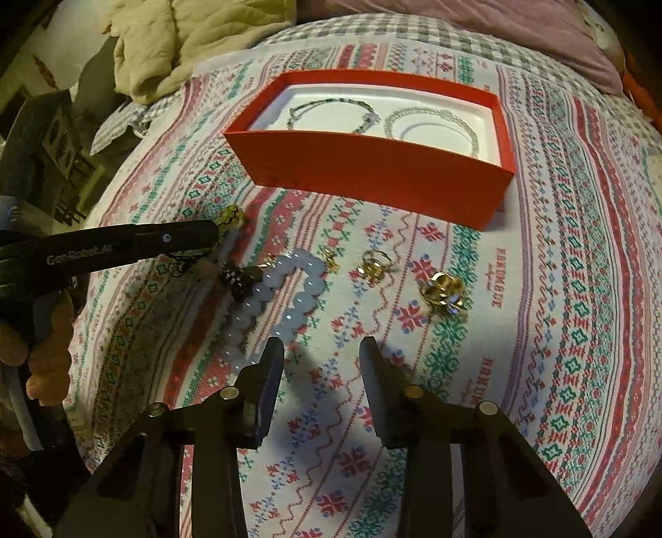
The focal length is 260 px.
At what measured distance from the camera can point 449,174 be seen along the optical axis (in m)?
0.117

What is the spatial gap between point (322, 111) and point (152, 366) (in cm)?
23.1

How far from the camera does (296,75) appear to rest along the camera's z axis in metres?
0.169

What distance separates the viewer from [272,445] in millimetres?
120

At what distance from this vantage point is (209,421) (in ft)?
0.212

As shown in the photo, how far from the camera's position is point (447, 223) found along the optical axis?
152 mm

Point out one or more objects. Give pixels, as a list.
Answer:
- yellow-green bracelet (232,215)
- beige blanket (186,42)
- patterned bedspread (558,289)
- dark bracelet (331,111)
- mauve pillow (496,29)
- pale bead bracelet (286,294)

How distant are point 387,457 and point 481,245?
5.46 inches

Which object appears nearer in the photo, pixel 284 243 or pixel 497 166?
pixel 497 166

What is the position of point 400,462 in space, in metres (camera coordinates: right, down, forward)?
(0.040, 0.096, 0.106)

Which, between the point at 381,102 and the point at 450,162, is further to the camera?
the point at 381,102

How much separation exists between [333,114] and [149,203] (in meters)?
0.215

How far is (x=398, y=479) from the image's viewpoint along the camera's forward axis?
0.101 meters

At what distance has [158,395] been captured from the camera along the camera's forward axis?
14.0 cm

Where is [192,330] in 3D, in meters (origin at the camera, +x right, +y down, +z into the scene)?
(-0.090, 0.034, 0.154)

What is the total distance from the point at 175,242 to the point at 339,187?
0.362ft

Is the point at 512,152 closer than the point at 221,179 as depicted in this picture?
Yes

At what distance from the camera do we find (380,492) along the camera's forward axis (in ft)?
0.327
